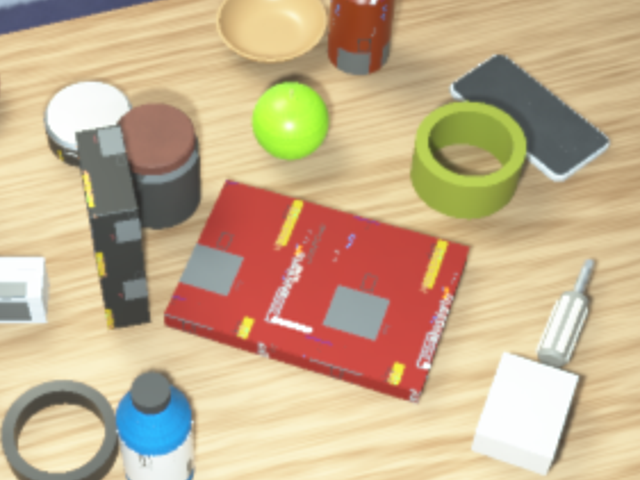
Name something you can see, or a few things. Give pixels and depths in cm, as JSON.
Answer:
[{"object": "jar", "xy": [363, 10], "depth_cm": 132.5}, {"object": "can", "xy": [80, 112], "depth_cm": 132.1}]

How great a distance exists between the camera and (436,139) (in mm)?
1337

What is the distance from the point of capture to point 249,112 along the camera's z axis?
4.507ft

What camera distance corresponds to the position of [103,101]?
52.38 inches

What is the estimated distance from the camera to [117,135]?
1133 millimetres

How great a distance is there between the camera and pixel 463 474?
116.0 centimetres

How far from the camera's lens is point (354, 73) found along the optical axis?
139.7 centimetres

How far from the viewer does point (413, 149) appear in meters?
1.354
